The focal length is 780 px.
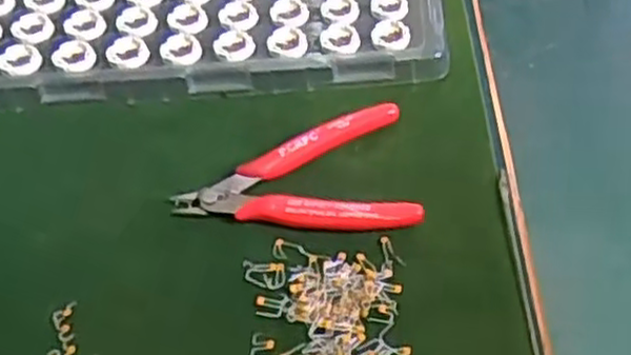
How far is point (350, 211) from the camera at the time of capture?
392 mm

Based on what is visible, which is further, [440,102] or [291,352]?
[440,102]

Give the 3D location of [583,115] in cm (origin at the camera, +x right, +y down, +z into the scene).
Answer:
(50.0, -11.5, 140.6)

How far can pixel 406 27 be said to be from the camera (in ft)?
1.54

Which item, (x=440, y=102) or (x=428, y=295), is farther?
(x=440, y=102)

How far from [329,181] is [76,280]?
130 mm

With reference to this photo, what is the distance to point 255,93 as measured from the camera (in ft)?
1.53

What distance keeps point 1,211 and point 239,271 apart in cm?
13.9

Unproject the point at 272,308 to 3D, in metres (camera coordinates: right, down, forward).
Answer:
(-0.018, 0.060, 0.378)

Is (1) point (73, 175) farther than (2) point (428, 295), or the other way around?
(1) point (73, 175)

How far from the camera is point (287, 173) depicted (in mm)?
422

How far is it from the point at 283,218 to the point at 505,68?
116.6cm

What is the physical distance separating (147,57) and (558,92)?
1.08m

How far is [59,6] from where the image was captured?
531 millimetres

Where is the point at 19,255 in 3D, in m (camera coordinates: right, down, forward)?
(-0.144, 0.038, 0.425)

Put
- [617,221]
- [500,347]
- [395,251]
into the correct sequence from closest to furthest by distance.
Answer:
[500,347]
[395,251]
[617,221]

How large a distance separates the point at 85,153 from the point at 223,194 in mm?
92

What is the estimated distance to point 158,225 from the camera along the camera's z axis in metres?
0.42

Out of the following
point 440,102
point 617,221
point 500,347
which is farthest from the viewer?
point 617,221

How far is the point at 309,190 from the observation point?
1.340ft

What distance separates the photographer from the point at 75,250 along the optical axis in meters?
0.42

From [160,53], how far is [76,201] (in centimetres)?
10.4

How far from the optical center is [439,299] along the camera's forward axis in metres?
0.37
